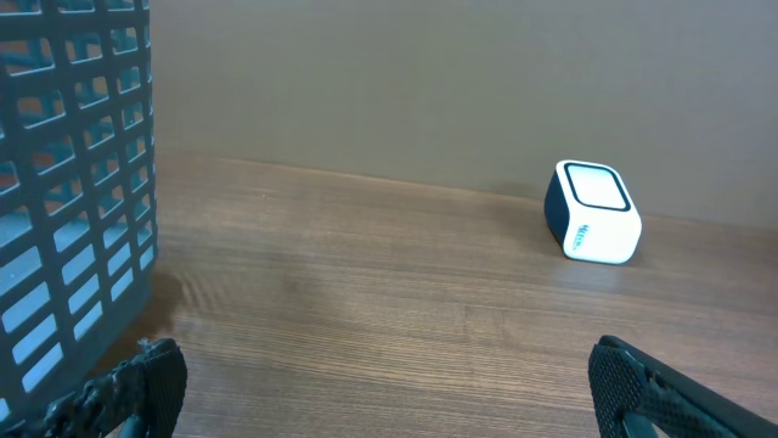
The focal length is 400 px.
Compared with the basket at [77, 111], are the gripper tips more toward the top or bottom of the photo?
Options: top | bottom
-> bottom
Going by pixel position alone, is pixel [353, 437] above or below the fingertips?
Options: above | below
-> below
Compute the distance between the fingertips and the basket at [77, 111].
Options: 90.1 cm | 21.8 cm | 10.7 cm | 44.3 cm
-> 21.8 cm
